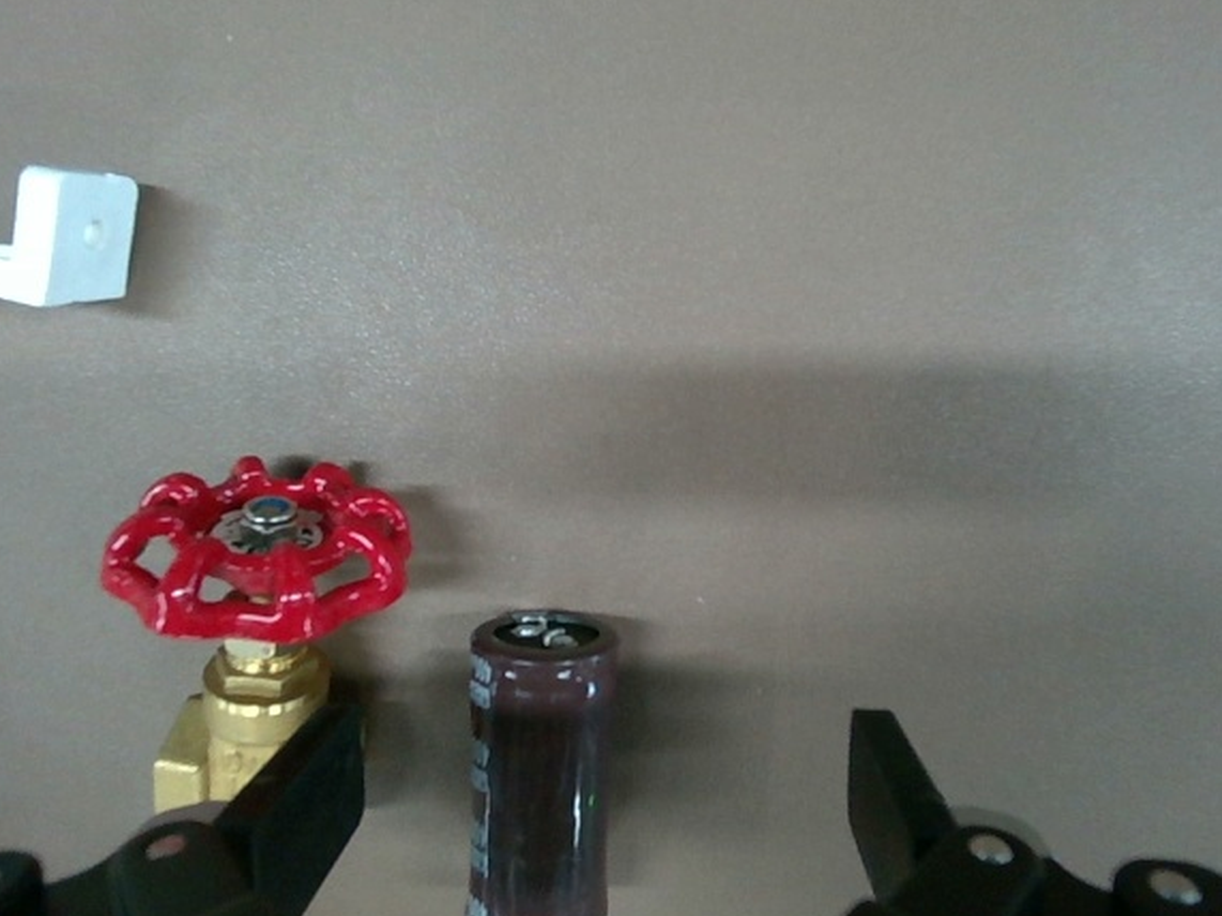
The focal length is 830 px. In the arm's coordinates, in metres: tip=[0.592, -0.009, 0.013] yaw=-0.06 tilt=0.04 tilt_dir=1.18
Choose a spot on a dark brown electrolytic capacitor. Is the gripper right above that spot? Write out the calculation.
Dark brown electrolytic capacitor: at (540, 775)
Where the gripper would land: (605, 755)
Gap right in the image ≈ -0.012 m
Gap up in the image ≈ 0.000 m
Image right, in the arm's axes = (cos(yaw), sin(yaw)) = (cos(-0.06), sin(-0.06)) = (0.998, -0.060)
Image up, in the arm's axes = (-sin(yaw), cos(yaw)) = (0.060, 0.998)
Move = gap right × image right + gap up × image up = -0.012 × (0.998, -0.060) + 0.000 × (0.060, 0.998) = (-0.012, 0.001) m
Goal = tip + move = (0.592, -0.009) + (-0.012, 0.001) = (0.580, -0.008) m
Length of the move = √((-0.012)² + 0.001²) = 0.012 m
Lined up (within 0.02 m)? 0.012 < 0.02, so yes
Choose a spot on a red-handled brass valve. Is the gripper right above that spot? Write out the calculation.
Red-handled brass valve: at (253, 555)
Where the gripper would land: (605, 755)
Gap right in the image ≈ -0.058 m
Gap up in the image ≈ 0.045 m
Image right, in the arm's axes = (cos(yaw), sin(yaw)) = (cos(-0.06), sin(-0.06)) = (0.998, -0.060)
Image up, in the arm's axes = (-sin(yaw), cos(yaw)) = (0.060, 0.998)
Move = gap right × image right + gap up × image up = -0.058 × (0.998, -0.060) + 0.045 × (0.060, 0.998) = (-0.055, 0.048) m
Goal = tip + move = (0.592, -0.009) + (-0.055, 0.048) = (0.537, 0.039) m
Length of the move = √((-0.055)² + 0.048²) = 0.073 m
Lined up (within 0.02 m)? 0.073 ≥ 0.02, so no
